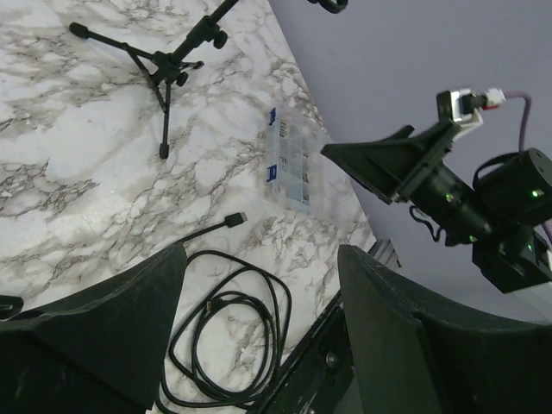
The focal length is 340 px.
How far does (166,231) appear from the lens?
1.517ft

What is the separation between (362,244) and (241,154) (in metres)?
0.393

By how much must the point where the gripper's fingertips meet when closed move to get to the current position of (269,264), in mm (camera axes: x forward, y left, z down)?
(437, 9, 73)

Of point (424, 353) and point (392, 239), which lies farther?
point (392, 239)

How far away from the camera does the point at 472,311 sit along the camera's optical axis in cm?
7.6

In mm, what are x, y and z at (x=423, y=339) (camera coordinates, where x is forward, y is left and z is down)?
(68, -29, 26)

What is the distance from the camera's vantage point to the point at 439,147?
0.330 metres

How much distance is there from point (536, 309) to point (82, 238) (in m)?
0.929

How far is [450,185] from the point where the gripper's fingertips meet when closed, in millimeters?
306

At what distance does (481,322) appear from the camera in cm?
6.4

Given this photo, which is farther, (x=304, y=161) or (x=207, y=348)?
(x=304, y=161)

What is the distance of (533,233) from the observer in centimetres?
39.7

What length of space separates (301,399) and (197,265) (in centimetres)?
29.8

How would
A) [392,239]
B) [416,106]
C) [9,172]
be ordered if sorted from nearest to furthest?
[9,172] → [416,106] → [392,239]

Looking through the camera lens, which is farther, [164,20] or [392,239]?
[392,239]

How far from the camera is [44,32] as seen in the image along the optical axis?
16.04 inches

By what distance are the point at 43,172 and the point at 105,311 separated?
373 mm

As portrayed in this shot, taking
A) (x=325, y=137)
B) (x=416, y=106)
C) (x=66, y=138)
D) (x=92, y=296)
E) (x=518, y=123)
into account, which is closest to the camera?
(x=92, y=296)

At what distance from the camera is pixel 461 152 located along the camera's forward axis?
714mm

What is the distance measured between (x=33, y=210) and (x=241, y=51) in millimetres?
478

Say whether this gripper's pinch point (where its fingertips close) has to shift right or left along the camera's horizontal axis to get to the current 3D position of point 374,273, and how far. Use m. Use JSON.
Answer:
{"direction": "right", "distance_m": 0.036}

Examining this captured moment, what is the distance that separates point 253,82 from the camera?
2.183ft

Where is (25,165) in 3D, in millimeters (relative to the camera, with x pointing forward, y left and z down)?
(362, 274, -50)

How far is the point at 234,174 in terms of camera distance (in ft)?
1.887

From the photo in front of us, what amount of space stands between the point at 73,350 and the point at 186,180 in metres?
0.454

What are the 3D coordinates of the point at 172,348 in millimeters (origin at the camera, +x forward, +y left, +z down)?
(422, 134, 172)

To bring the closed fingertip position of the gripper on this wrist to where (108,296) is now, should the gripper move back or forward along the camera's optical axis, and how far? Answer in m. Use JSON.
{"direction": "back", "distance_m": 0.062}
